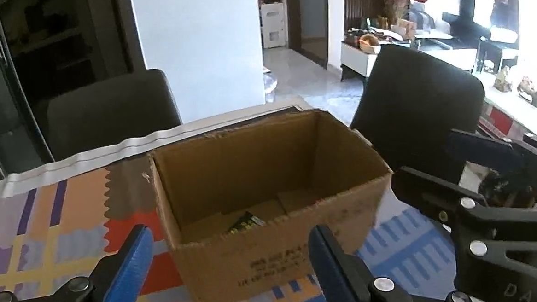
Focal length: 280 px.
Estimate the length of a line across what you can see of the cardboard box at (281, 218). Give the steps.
True span ≈ 19.5 cm
Endpoints: (253, 123), (299, 276)
Apparent span = √((299 − 253)² + (276 − 123)²) = 160 px
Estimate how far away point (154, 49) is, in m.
1.235
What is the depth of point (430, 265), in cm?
30.2
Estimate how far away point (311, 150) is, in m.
0.398
